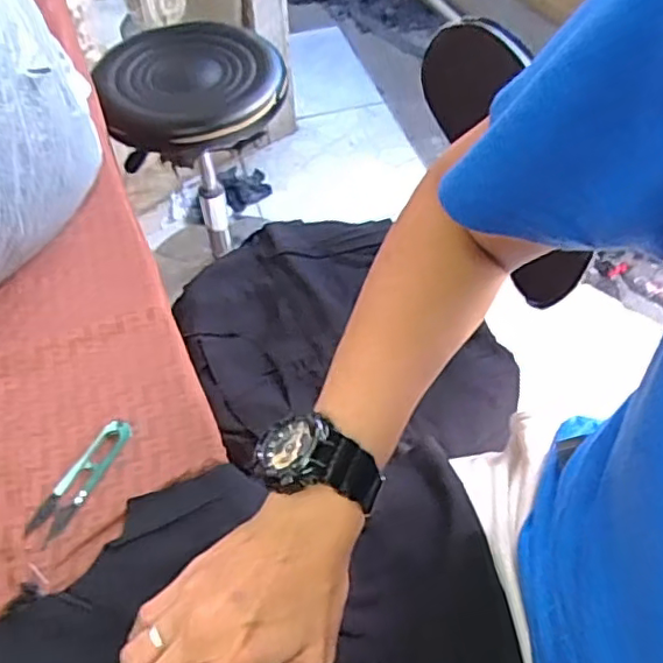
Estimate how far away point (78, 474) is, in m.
0.471
